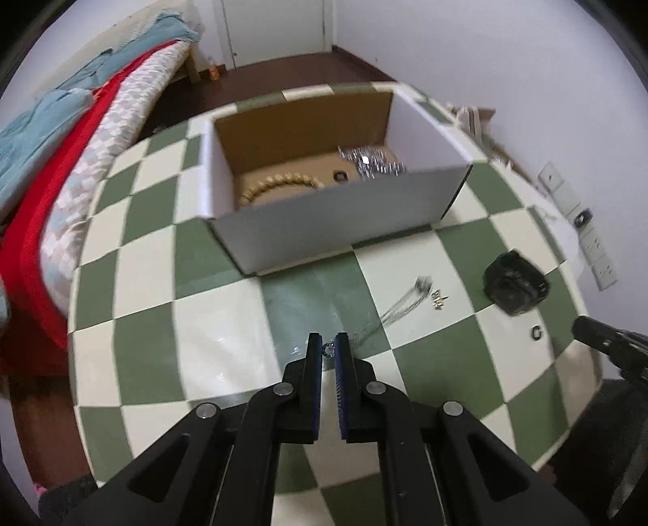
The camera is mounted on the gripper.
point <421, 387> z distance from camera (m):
0.148
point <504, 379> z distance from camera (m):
0.146
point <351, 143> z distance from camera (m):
0.236
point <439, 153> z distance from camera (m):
0.170
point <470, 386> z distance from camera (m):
0.147
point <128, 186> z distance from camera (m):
0.235
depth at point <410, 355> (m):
0.158
